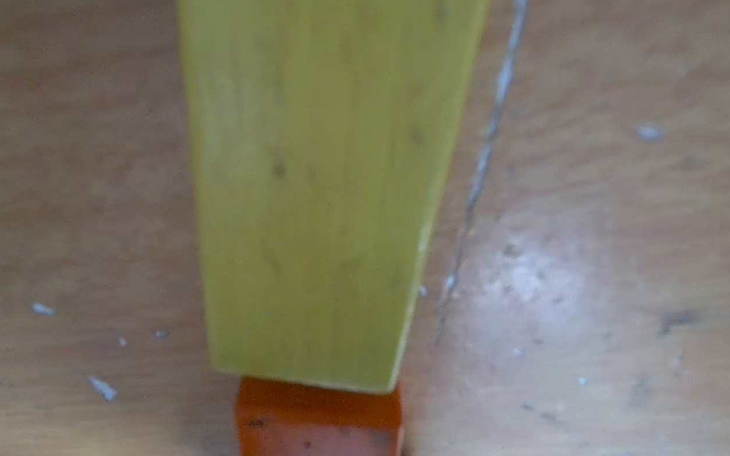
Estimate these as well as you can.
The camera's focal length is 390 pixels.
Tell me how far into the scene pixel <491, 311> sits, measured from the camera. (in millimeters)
roughly 69 millimeters
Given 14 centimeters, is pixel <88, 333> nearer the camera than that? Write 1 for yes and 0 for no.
1
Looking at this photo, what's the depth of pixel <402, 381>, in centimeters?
roughly 7.5 centimeters
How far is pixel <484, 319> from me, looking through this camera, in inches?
roughly 2.7 inches
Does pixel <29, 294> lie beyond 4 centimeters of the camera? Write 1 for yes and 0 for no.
1
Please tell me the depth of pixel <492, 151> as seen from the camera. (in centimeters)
roughly 5.7 centimeters
